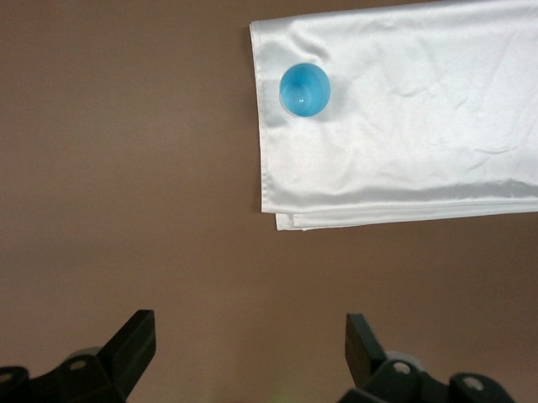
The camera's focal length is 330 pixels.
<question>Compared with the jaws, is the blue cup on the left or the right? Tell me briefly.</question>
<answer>Hmm, right.</answer>
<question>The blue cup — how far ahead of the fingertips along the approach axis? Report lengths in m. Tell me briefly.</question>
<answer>Around 0.318 metres forward.</answer>
